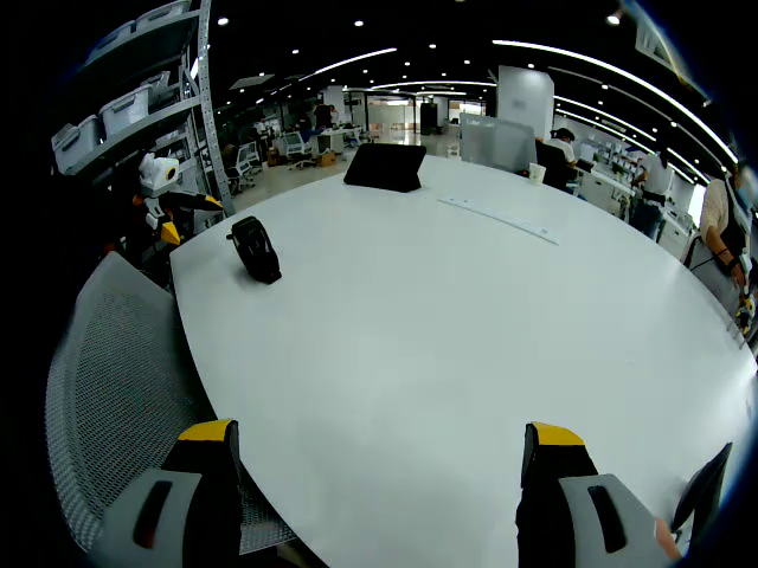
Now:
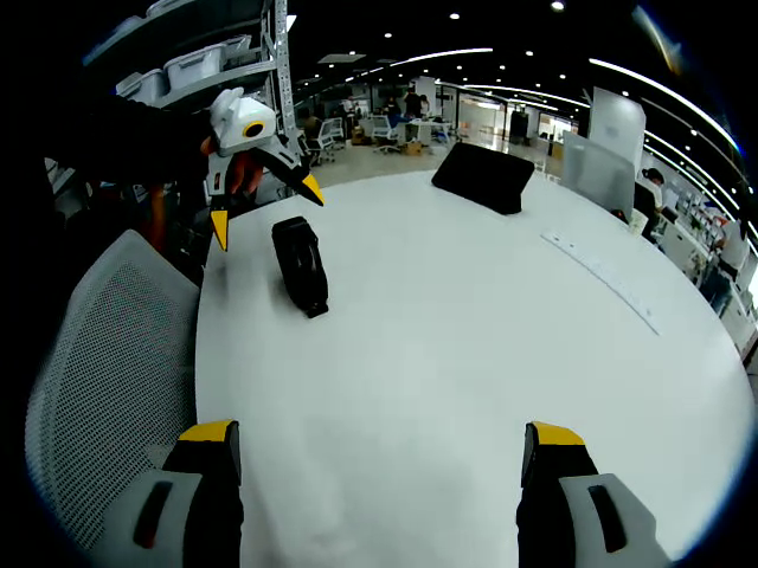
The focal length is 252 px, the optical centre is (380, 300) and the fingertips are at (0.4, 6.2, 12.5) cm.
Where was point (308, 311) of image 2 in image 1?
[267, 280]
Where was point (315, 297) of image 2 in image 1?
[271, 269]
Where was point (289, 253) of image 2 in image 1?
[247, 238]
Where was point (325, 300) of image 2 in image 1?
[278, 269]
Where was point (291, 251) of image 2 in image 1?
[248, 236]
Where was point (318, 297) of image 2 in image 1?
[273, 269]
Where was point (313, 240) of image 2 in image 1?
[262, 228]
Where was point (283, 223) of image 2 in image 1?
[238, 222]
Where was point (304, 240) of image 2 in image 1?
[257, 228]
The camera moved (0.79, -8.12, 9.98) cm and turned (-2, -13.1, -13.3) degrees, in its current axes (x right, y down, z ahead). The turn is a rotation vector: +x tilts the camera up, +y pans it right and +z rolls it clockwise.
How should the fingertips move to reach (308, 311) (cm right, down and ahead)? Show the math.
In image 1: (267, 280)
Lens distortion: too large to triangulate
Depth by eye ≈ 26.7 cm
Right of the camera ≈ -7.9 cm
Down from the camera ≈ 1.2 cm
From the fingertips = (right, down, depth) − fingertips = (-7.9, 1.2, 26.7) − (0.4, 6.2, 12.5) = (-8.3, -5.0, 14.2) cm
Between the fingers? no
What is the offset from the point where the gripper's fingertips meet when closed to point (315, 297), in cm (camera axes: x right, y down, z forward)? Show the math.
In image 1: (271, 269)
Lens distortion: too large to triangulate
Depth by eye ≈ 26.6 cm
Right of the camera = (x − centre x) × depth ÷ focal length = (315 − 380) × 26.6 ÷ 252 = -6.9 cm
Down from the camera = (y − centre y) × depth ÷ focal length = (297 − 300) × 26.6 ÷ 252 = -0.3 cm
From the fingertips = (right, down, depth) − fingertips = (-6.9, -0.3, 26.6) − (0.4, 6.2, 12.5) = (-7.3, -6.5, 14.1) cm
Between the fingers? no
